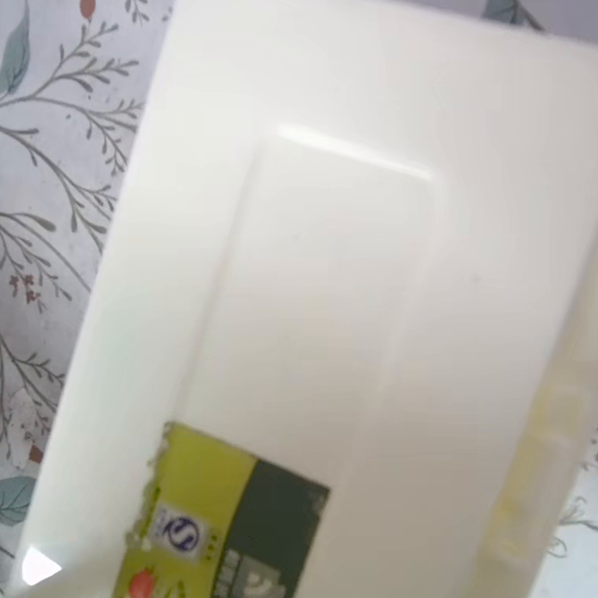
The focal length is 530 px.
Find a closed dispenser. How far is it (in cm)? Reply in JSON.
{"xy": [356, 275], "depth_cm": 8.6}
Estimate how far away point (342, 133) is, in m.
0.09
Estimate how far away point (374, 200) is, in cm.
8.5
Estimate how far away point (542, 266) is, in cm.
8.1
